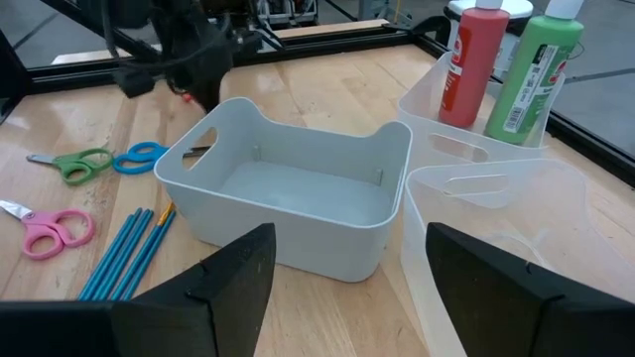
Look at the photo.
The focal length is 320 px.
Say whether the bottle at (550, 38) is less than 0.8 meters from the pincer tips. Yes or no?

yes

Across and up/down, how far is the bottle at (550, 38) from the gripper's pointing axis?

0.217 meters to the right, 0.077 meters up

